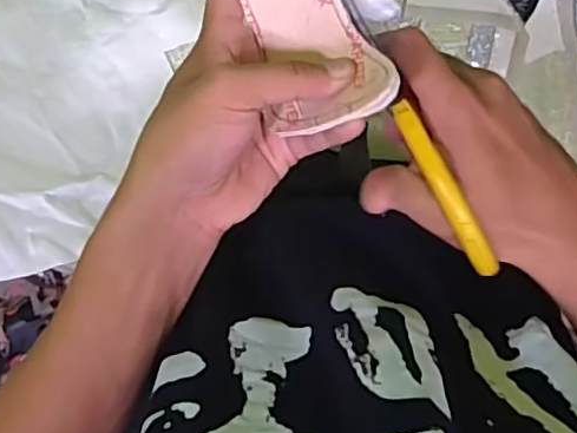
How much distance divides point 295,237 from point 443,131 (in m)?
0.102

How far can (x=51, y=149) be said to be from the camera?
67.3cm

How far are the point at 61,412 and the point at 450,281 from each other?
0.219 metres

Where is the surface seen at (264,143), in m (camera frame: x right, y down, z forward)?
(-0.013, -0.037, 0.339)

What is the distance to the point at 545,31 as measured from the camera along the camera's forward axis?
687 millimetres

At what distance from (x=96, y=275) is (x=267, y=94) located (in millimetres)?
121

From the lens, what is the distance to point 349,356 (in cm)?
31.2

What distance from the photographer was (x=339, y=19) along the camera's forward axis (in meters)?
0.324

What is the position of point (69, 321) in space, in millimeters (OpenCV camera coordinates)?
(-111, 52, 334)

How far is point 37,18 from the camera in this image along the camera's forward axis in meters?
0.645

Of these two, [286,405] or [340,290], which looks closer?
[286,405]

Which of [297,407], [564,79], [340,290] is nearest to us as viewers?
[297,407]

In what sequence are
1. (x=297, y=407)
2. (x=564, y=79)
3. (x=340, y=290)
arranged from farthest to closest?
1. (x=564, y=79)
2. (x=340, y=290)
3. (x=297, y=407)

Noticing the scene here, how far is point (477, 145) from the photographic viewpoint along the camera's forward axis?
13.38 inches

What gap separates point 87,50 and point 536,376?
1.658 ft

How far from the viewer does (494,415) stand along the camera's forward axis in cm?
30.8

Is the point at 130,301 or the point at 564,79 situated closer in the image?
the point at 130,301

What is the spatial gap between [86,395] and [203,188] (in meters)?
0.129

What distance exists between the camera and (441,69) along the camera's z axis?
33.9cm

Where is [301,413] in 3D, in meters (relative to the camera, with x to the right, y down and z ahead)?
(0.004, 0.085, 0.304)

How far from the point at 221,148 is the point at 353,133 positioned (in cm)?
5.9

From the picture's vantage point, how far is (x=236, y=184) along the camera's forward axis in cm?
32.2
